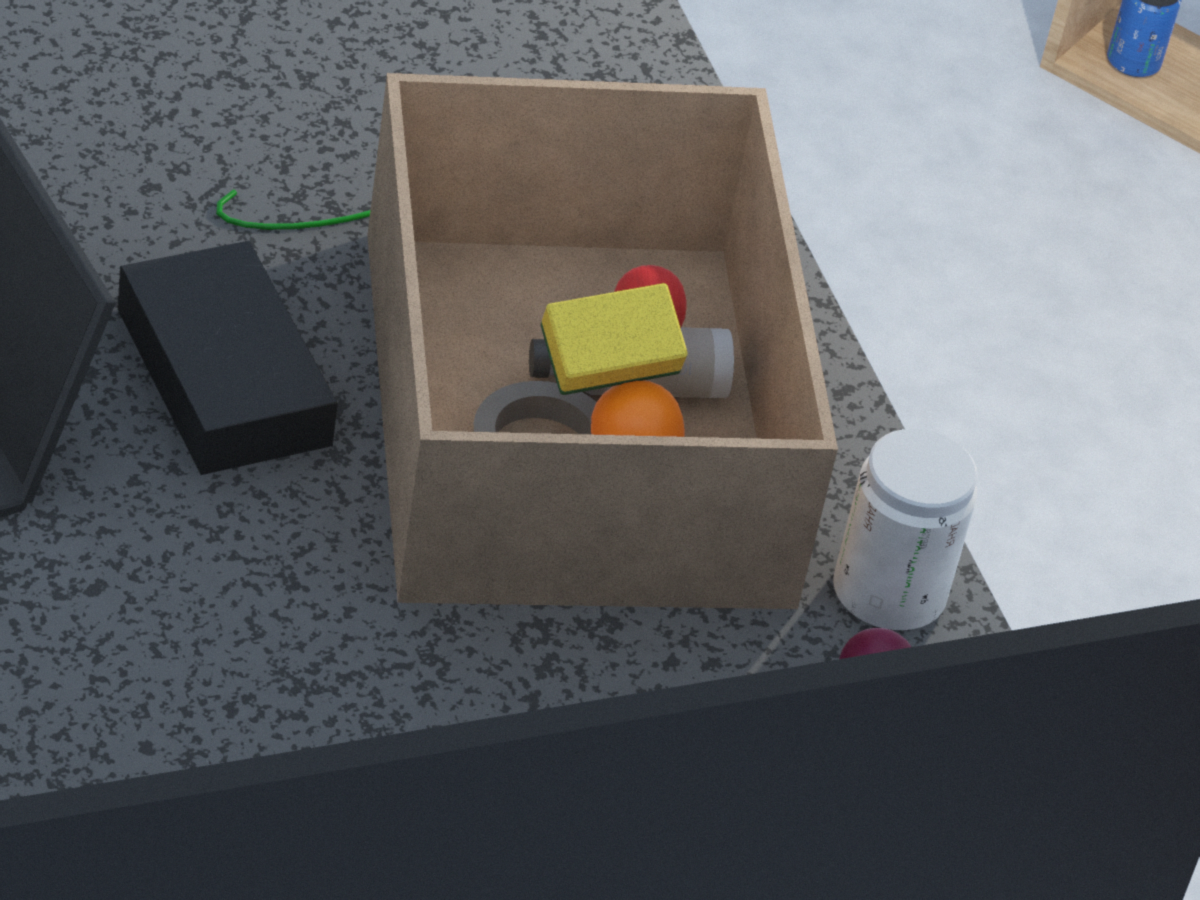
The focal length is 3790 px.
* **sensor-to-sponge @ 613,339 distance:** 2.82 metres
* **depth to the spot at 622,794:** 2.35 metres
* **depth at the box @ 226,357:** 2.87 metres
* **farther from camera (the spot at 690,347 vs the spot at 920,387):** the spot at 920,387
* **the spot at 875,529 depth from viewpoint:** 2.76 metres
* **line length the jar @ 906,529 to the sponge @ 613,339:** 0.27 metres
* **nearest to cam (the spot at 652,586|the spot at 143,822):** the spot at 143,822
